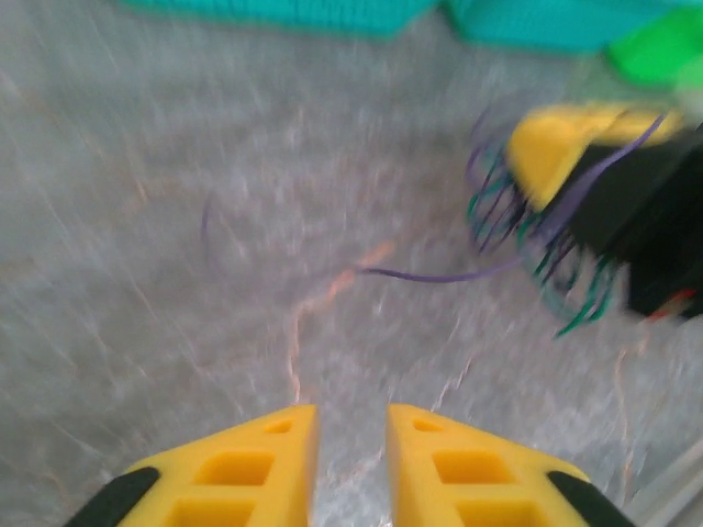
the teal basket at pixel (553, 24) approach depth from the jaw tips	35.1 centimetres.
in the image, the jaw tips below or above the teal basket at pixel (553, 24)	Below.
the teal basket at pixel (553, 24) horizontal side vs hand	Right.
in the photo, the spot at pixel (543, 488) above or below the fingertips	Below.
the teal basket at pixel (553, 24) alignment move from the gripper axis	17.0 centimetres right and 9.7 centimetres up.
